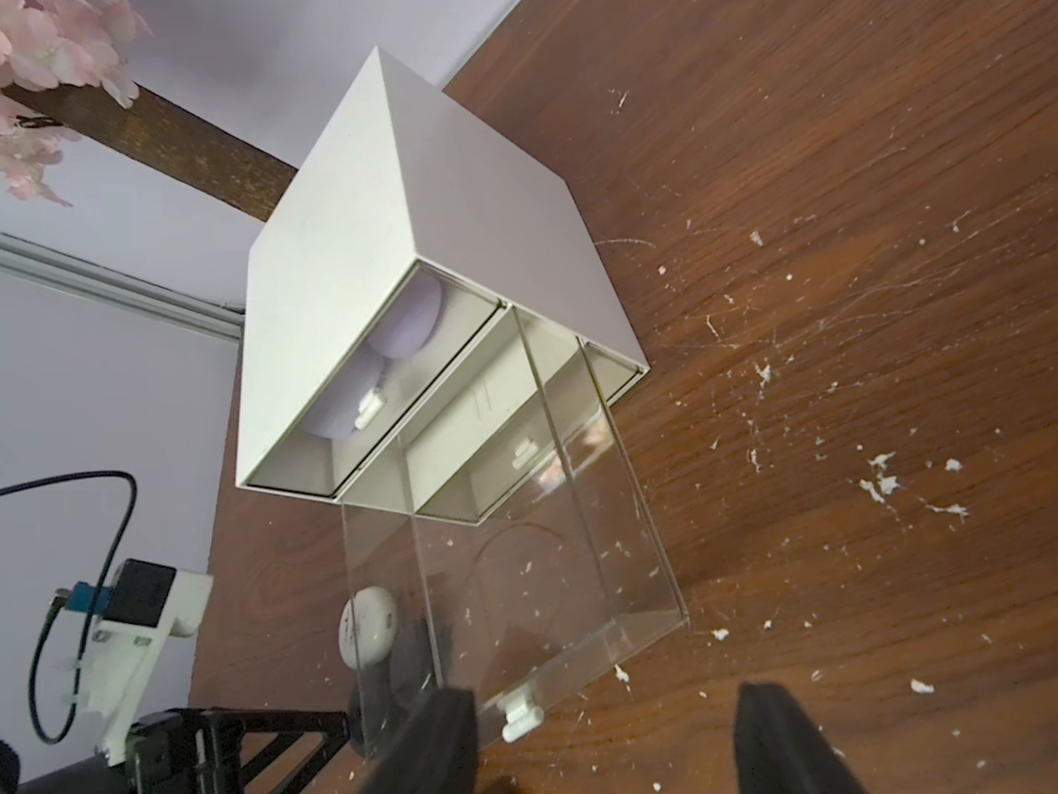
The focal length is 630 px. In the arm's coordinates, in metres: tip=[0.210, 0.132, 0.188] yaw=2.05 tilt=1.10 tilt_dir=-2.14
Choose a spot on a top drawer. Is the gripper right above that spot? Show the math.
Top drawer: at (428, 376)
Where the gripper would land: (946, 698)
Gap right in the image ~ -0.170 m
Gap up in the image ~ 0.124 m
Image right, in the arm's axes = (cos(yaw), sin(yaw)) = (cos(2.05), sin(2.05)) = (-0.461, 0.887)
Image up, in the arm's axes = (-sin(yaw), cos(yaw)) = (-0.887, -0.461)
Move = gap right * image right + gap up * image up = -0.170 * (-0.461, 0.887) + 0.124 * (-0.887, -0.461) = (-0.032, -0.208) m
Goal = tip + move = (0.210, 0.132) + (-0.032, -0.208) = (0.178, -0.076) m
Length of the move = sqrt((-0.032)**2 + (-0.208)**2) = 0.210 m
Lined up (within 0.02 m)? 0.210 >= 0.02, so no
